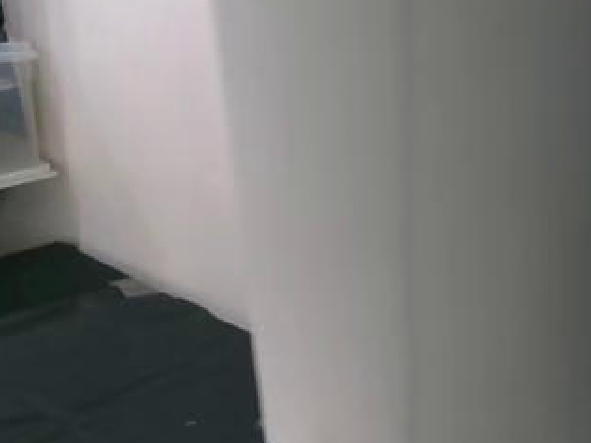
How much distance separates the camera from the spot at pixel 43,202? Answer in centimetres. 96.7 cm
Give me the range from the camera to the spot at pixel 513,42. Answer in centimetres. 4.3 cm
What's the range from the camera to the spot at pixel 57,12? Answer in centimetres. 85.6 cm
